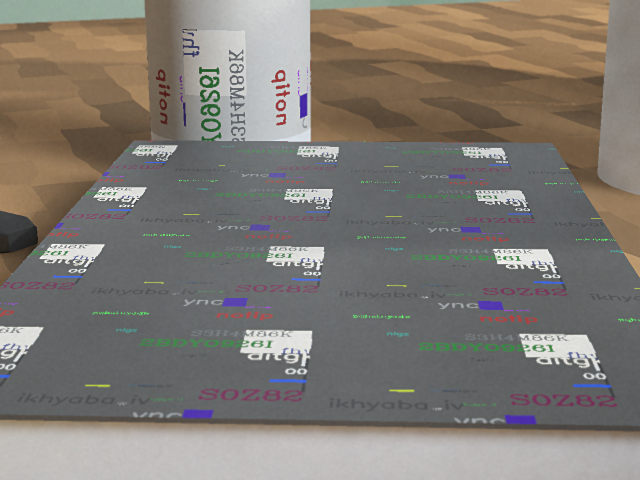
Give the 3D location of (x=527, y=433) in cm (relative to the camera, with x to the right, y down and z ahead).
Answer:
(3.4, 3.1, 18.6)

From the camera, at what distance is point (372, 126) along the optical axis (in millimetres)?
484

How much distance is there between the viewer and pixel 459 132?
47.2 cm

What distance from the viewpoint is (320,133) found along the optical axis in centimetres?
47.1

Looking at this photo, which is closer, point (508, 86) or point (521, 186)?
point (521, 186)

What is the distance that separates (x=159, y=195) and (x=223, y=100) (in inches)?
2.97

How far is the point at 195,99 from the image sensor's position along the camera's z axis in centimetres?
38.3

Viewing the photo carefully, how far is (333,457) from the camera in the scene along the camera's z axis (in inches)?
7.46

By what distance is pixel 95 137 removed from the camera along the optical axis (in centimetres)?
46.5

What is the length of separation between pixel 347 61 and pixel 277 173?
1.067ft

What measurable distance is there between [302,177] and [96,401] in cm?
15.2

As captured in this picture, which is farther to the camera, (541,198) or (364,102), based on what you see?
(364,102)

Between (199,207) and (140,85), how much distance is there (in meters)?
0.291

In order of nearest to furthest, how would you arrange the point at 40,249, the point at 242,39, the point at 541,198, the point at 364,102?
the point at 40,249, the point at 541,198, the point at 242,39, the point at 364,102

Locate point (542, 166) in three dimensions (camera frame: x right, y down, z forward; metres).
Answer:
(0.067, -0.022, 0.345)

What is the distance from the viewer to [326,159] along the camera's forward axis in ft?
1.163

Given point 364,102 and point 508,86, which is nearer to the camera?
point 364,102

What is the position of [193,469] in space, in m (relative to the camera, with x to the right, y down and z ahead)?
(-0.021, 0.038, 0.191)

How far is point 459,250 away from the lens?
0.268 meters

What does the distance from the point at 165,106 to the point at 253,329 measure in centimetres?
18.4

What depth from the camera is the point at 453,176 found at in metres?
0.334

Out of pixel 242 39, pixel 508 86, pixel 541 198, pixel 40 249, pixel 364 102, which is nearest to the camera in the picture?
pixel 40 249

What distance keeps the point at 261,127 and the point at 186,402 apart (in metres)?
0.206
